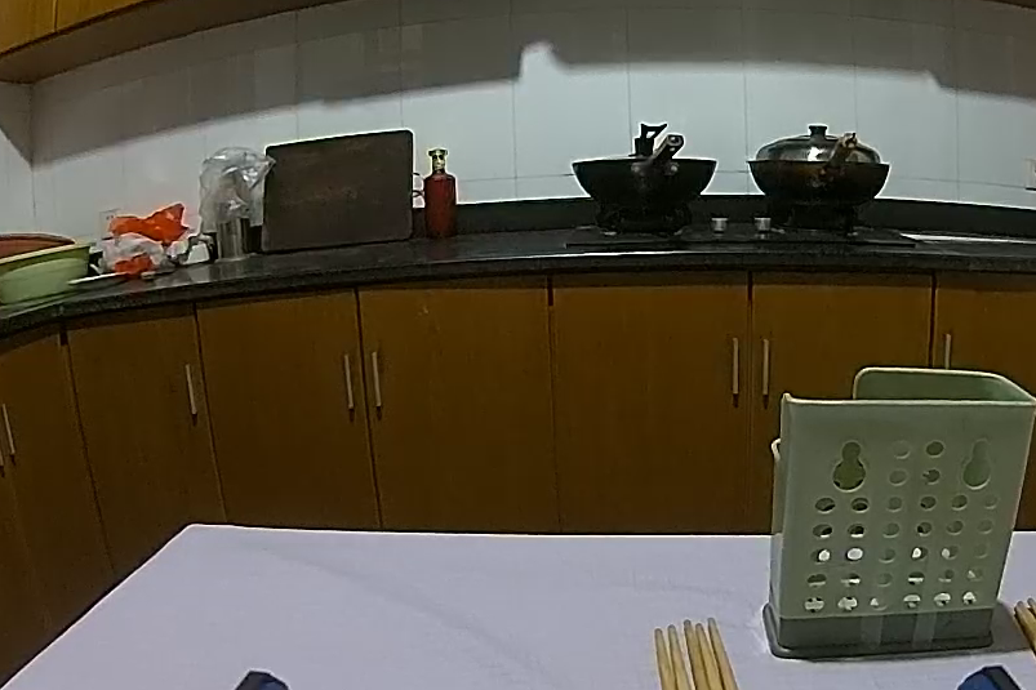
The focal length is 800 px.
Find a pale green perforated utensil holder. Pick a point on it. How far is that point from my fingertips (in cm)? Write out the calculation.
Where the fingertips would meet: pixel (627, 669), depth ~ 13.1 cm
Pale green perforated utensil holder: pixel (899, 515), depth ~ 39.2 cm
Forward = object depth - fingertip depth = 39.2 - 13.1 = 26.1 cm
Right of the fingertips ~ 14.0 cm
Down from the fingertips ~ -0.8 cm
Straight-line distance = sqrt(forward**2 + right**2 + down**2) = sqrt(26.1**2 + 14.0**2 + (-0.8)**2) = 29.6 cm
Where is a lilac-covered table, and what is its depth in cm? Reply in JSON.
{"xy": [439, 627], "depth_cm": 45.5}
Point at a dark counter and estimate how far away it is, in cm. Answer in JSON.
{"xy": [631, 253], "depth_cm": 147.7}
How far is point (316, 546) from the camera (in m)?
0.557
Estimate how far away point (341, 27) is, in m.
1.825
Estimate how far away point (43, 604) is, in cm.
139.3
